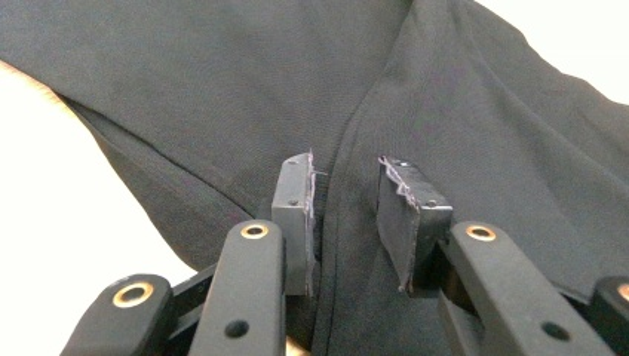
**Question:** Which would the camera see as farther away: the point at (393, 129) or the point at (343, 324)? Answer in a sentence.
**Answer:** The point at (393, 129) lies farther out.

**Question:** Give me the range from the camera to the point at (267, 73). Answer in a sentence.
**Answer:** It's 0.176 meters away.

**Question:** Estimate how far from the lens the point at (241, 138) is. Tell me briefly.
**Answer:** 0.155 meters, roughly.

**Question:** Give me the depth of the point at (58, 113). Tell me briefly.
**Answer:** Roughly 0.127 meters.

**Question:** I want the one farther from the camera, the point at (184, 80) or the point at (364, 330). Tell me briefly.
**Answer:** Probably the point at (184, 80).

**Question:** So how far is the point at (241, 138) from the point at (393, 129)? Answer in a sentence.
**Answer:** The distance is about 0.084 meters.

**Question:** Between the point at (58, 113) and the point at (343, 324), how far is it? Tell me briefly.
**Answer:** Roughly 0.139 meters in a straight line.

